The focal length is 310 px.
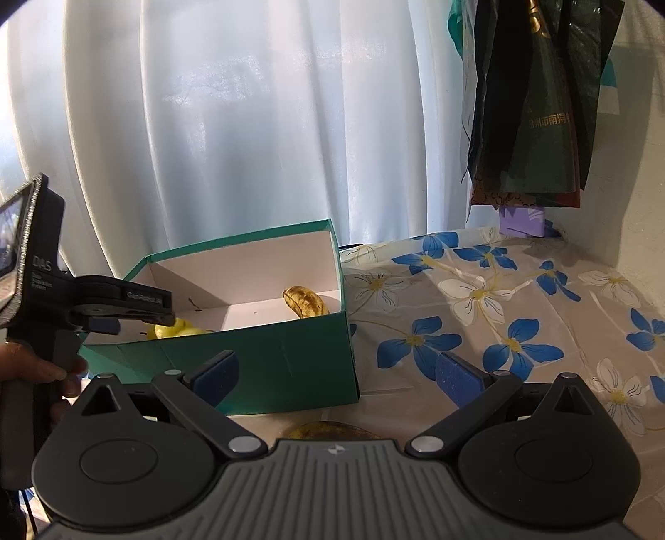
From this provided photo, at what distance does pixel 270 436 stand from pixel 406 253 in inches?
14.21

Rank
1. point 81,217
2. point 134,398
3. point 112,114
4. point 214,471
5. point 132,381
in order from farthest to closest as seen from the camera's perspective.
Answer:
point 81,217 > point 112,114 > point 132,381 > point 134,398 > point 214,471

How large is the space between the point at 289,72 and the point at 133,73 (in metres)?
0.28

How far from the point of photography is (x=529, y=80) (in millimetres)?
238

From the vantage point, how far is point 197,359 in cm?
23.5

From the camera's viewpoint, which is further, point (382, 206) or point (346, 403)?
point (382, 206)

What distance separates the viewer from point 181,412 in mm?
63

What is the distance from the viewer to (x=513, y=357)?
0.951 feet

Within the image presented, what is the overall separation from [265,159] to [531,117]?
413 mm

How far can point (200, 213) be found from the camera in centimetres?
51.0

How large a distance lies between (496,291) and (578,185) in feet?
0.61

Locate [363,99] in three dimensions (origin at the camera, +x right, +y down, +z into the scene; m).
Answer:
(0.046, -0.302, 0.452)

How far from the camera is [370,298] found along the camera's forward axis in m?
0.42

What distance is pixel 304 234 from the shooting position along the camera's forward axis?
1.333ft

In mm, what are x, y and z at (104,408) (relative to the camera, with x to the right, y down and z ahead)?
(-67, 37, 65)

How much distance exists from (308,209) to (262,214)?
3.31 inches

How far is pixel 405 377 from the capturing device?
0.977 feet

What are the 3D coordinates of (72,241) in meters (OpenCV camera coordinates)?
(-0.527, -0.078, 0.446)

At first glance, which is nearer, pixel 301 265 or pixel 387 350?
pixel 387 350

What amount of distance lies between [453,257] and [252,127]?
15.68 inches

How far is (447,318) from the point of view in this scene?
364mm

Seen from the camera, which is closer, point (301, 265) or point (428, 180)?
point (301, 265)

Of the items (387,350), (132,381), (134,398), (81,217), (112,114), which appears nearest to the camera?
(134,398)
